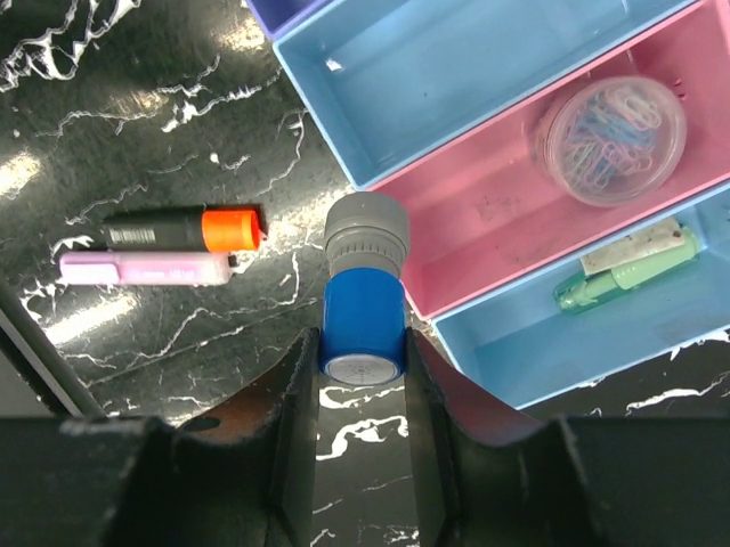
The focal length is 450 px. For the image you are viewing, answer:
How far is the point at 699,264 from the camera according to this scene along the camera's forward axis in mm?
262

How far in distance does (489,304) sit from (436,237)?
0.196ft

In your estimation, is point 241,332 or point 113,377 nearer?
point 241,332

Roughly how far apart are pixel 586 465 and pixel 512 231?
0.243 meters

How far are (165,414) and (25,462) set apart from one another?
1.221 ft

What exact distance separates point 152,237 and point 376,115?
165mm

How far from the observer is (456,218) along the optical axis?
278 mm

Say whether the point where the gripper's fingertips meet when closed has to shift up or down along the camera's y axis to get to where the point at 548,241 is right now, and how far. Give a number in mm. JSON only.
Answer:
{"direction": "up", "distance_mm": 39}

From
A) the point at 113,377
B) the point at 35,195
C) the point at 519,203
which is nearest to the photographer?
the point at 519,203

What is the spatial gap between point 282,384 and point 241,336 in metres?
0.247

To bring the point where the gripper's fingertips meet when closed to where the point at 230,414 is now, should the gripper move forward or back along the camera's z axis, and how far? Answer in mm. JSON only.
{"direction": "back", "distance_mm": 72}

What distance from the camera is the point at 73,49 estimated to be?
266 mm

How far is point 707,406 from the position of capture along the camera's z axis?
1.038ft

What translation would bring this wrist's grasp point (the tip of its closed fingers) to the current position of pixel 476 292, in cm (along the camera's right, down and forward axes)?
(5.5, -1.2, 7.4)

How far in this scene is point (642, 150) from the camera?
0.216 meters

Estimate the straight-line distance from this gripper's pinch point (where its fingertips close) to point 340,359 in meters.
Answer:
0.020

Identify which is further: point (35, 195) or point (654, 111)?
point (35, 195)

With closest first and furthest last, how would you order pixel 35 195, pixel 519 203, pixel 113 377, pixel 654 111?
pixel 654 111, pixel 519 203, pixel 35 195, pixel 113 377

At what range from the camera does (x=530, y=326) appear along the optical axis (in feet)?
0.983

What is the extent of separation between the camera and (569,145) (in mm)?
217

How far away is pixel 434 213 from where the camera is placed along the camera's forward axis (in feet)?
0.915

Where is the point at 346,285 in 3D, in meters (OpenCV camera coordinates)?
(-0.007, 0.002, 0.143)

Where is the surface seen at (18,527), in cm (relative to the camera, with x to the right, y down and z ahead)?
(-2.3, 1.6, 2.9)

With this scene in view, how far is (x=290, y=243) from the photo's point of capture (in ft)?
0.980

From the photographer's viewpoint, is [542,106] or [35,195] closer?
[542,106]

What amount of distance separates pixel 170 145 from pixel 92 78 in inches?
2.32

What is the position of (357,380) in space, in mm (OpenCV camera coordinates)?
(-4, 32, 140)
